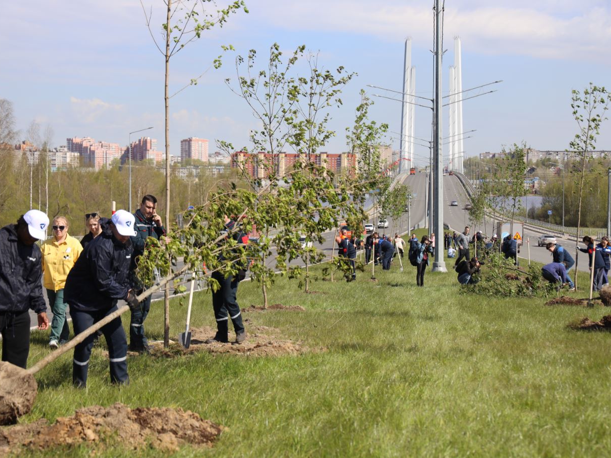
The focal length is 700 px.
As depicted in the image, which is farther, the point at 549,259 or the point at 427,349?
the point at 549,259

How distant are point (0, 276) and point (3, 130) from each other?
6206cm

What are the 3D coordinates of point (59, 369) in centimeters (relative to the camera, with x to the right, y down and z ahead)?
(-272, 156, 768)

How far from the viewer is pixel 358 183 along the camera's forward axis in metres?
9.21

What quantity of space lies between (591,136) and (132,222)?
576 inches

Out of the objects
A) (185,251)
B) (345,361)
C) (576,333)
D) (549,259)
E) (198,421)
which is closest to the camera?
(198,421)

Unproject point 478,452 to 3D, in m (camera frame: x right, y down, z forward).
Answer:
(1.21, 1.56, 4.86)

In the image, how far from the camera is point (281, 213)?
7479mm

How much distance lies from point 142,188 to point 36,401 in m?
75.8

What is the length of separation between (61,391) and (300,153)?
10594mm

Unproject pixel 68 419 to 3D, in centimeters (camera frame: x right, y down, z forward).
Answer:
(-173, 138, 505)

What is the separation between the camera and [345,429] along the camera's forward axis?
5.35 meters

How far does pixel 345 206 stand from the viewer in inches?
313

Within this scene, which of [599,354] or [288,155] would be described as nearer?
[599,354]

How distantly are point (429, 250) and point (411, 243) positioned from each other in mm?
1304

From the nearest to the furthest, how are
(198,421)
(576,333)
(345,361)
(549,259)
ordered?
(198,421) → (345,361) → (576,333) → (549,259)

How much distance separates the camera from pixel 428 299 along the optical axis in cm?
1546

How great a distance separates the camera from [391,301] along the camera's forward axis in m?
15.0

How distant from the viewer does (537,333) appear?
10094mm

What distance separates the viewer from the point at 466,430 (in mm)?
5291

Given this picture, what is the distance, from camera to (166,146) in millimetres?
9397

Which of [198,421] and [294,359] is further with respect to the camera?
[294,359]

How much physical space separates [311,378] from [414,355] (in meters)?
1.71
